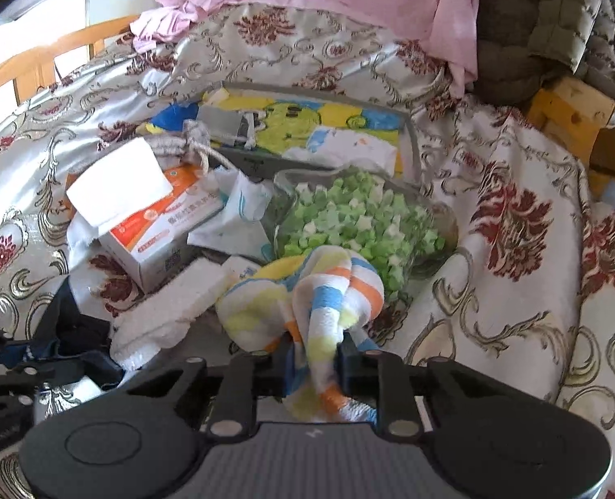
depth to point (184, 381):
72 mm
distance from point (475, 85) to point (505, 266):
575 mm
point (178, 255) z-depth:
235 mm
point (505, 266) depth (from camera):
261 mm
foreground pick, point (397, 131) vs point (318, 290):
point (318, 290)
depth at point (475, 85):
583 mm
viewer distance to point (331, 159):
323 mm
